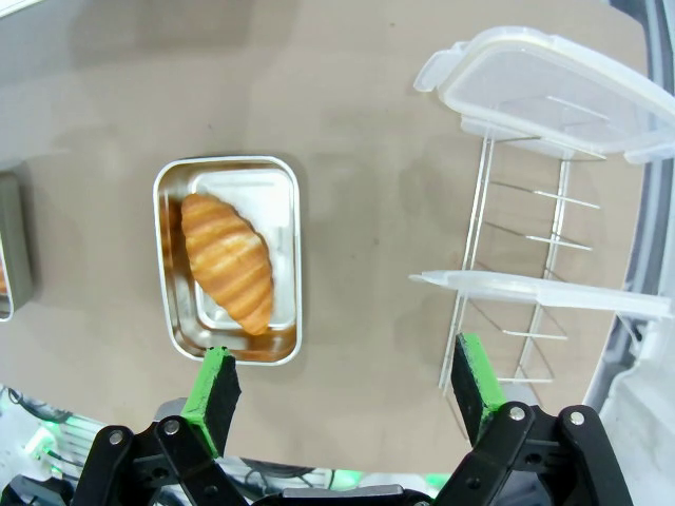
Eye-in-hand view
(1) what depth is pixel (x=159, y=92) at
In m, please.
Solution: The estimated depth of pixel (x=159, y=92) from the camera is 0.330 m.
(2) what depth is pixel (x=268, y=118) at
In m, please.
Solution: The estimated depth of pixel (x=268, y=118) from the camera is 0.336 m.
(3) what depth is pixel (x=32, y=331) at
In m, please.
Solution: The estimated depth of pixel (x=32, y=331) from the camera is 0.410 m.
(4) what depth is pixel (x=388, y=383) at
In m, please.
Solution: The estimated depth of pixel (x=388, y=383) from the camera is 0.403 m.
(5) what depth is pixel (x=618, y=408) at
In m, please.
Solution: The estimated depth of pixel (x=618, y=408) from the camera is 1.214 m.
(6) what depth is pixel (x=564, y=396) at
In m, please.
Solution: The estimated depth of pixel (x=564, y=396) from the camera is 0.403 m.
